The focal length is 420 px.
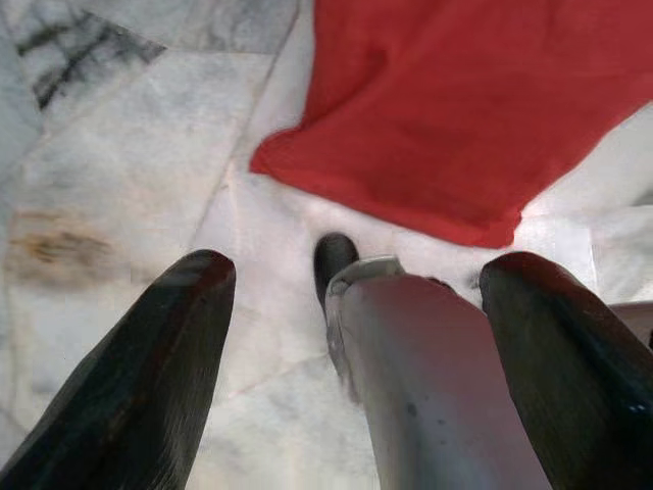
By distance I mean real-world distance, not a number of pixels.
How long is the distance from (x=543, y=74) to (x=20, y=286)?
72.9 cm

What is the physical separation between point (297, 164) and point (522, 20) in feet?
1.023

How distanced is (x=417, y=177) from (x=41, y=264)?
1.842 ft

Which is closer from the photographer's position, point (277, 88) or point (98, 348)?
point (98, 348)

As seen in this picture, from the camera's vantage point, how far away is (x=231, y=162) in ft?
2.000

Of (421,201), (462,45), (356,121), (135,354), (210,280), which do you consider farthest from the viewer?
(421,201)

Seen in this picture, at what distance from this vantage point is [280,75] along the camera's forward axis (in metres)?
0.599

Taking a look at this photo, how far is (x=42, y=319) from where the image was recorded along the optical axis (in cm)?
62.6

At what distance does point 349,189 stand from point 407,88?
0.199 meters

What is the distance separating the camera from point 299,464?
2.149ft

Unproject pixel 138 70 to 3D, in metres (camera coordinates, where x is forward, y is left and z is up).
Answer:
(0.600, 0.274, 0.246)

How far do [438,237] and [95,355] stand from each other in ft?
1.943

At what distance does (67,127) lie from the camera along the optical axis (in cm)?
60.7

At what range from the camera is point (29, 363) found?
2.070ft

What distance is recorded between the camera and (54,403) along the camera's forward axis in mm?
57

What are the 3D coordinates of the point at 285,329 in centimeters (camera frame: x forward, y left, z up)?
(63.3, 6.5, -13.4)

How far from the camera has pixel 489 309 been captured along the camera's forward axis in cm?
10.1

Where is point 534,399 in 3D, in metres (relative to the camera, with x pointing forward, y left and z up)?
(0.078, -0.039, -0.030)

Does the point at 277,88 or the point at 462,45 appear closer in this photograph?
the point at 462,45

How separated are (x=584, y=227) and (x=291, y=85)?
49.2cm

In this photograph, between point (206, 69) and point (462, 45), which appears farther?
point (206, 69)

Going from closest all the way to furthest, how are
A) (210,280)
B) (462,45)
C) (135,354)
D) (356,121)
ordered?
(135,354), (210,280), (462,45), (356,121)

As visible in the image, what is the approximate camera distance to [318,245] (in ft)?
2.012
